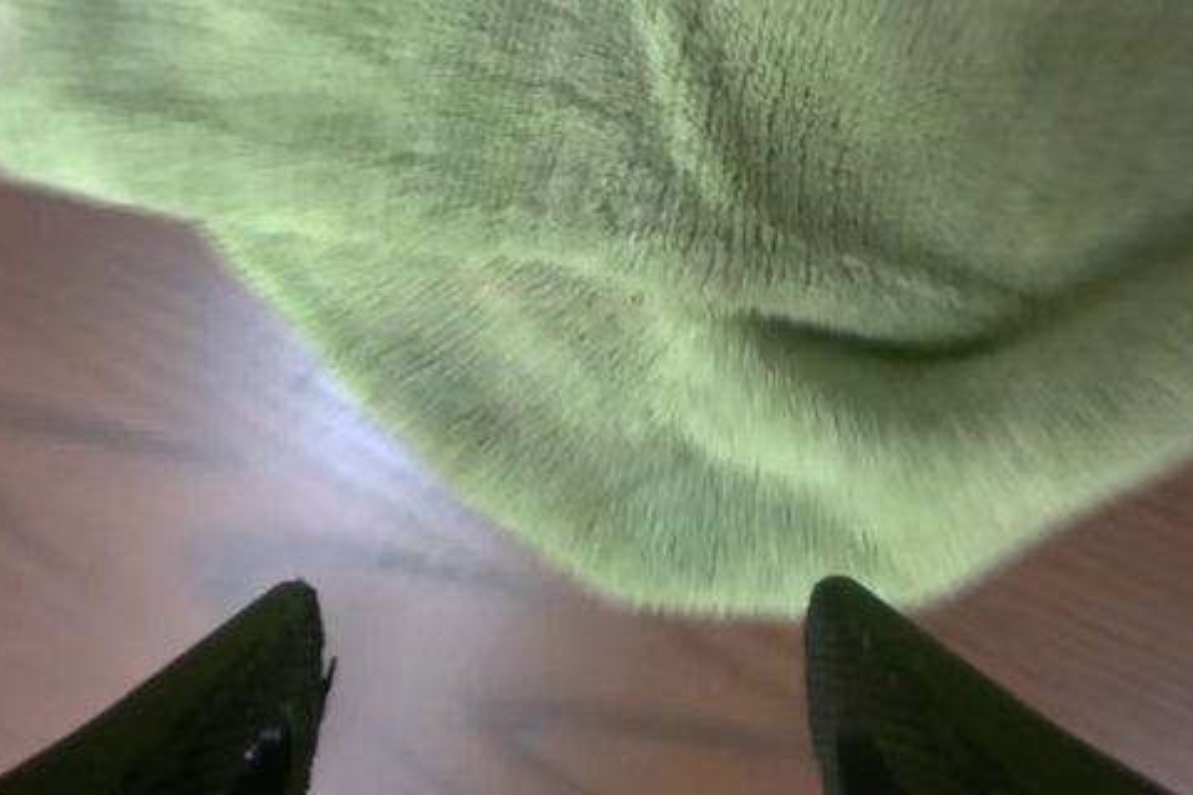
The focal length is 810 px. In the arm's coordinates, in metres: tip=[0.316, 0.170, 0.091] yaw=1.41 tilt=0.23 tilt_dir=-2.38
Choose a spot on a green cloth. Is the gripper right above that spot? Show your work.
Green cloth: pixel (796, 214)
Where the gripper would land: (634, 379)
Gap right in the picture ≈ 0.032 m
Gap up in the picture ≈ 0.039 m
Picture right, in the arm's axes = (cos(yaw), sin(yaw)) = (cos(1.41), sin(1.41)) = (0.160, 0.987)
Picture up, in the arm's axes = (-sin(yaw), cos(yaw)) = (-0.987, 0.160)
Move = gap right · picture right + gap up · picture up = 0.032 · (0.160, 0.987) + 0.039 · (-0.987, 0.160) = (-0.033, 0.038) m
New position = tip + move = (0.316, 0.170) + (-0.033, 0.038) = (0.283, 0.208) m
Length of the move = √((-0.033)² + 0.038²) = 0.050 m
Lined up (within 0.02 m)? 0.050 ≥ 0.02, so no
